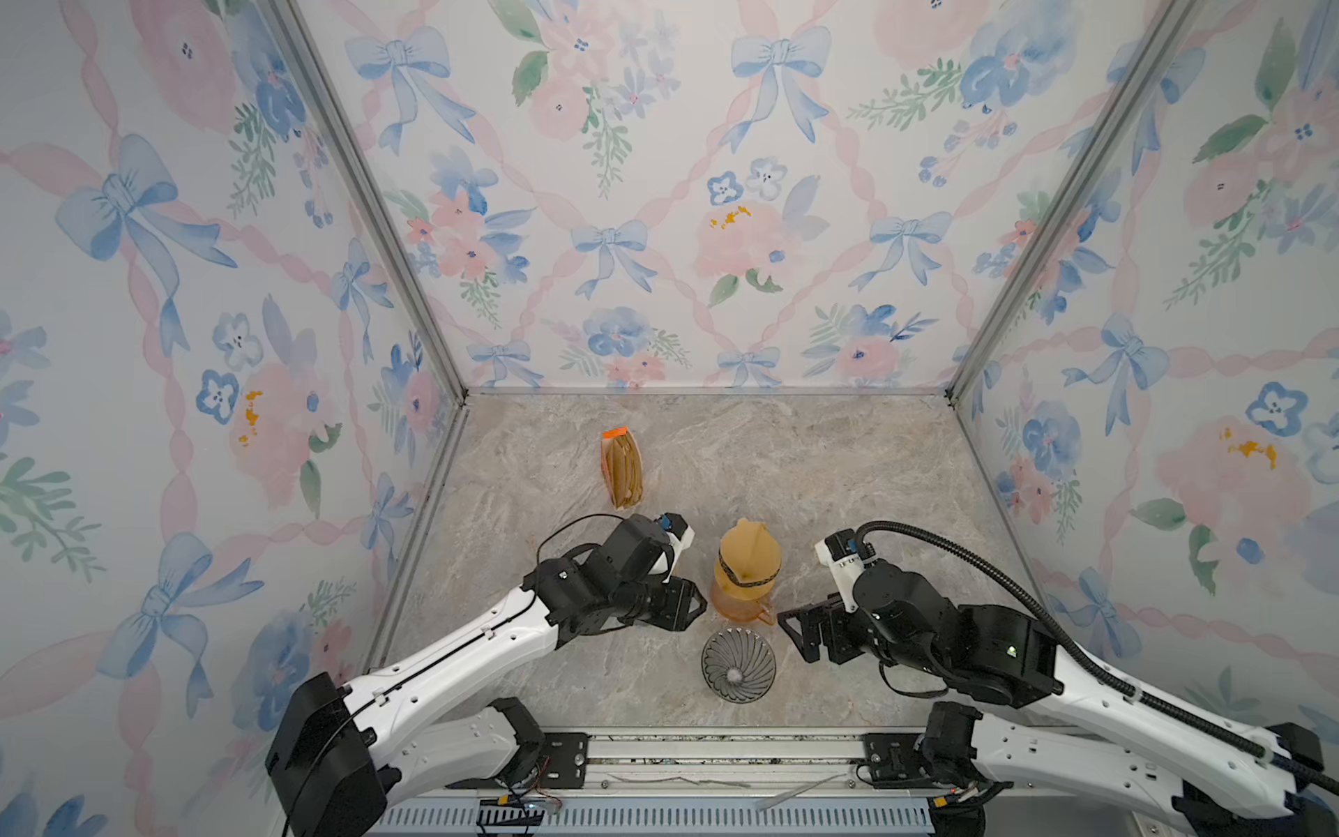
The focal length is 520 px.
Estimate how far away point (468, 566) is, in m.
0.960
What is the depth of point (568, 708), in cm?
80.4
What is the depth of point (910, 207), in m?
0.954
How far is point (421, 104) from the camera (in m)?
0.817
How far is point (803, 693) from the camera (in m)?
0.822
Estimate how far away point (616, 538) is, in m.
0.596
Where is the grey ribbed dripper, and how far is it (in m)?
(738, 665), 0.825 m
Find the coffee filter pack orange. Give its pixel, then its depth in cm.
(620, 457), 101.6 cm
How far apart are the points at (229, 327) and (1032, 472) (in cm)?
131.2
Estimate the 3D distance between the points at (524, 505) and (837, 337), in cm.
77.5
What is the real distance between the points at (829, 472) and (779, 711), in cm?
49.7
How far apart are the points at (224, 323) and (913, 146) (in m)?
1.029
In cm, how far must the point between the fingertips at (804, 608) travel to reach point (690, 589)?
16.1
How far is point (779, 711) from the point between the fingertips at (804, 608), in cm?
21.0
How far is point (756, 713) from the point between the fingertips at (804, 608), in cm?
21.5
